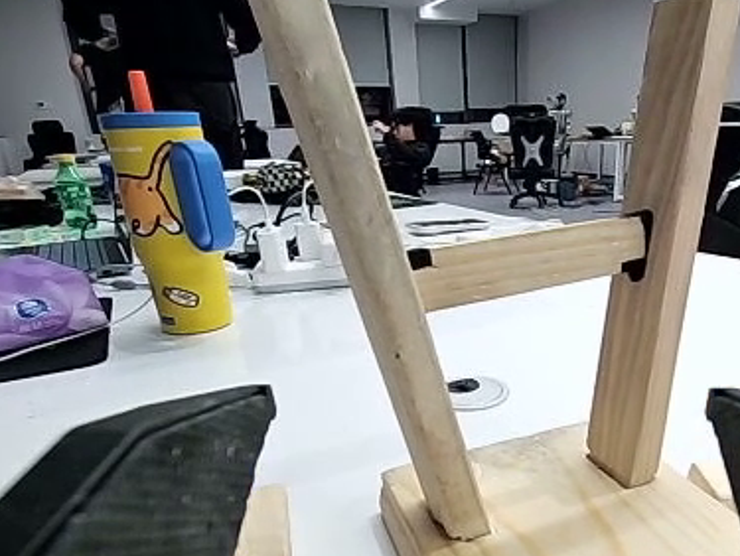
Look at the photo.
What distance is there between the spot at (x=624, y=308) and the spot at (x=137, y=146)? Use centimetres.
50.8 centimeters.
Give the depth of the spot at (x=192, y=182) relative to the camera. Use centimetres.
60.9 centimeters.
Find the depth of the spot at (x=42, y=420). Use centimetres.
48.2 centimeters.
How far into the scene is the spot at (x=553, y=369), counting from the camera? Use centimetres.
46.0 centimeters.
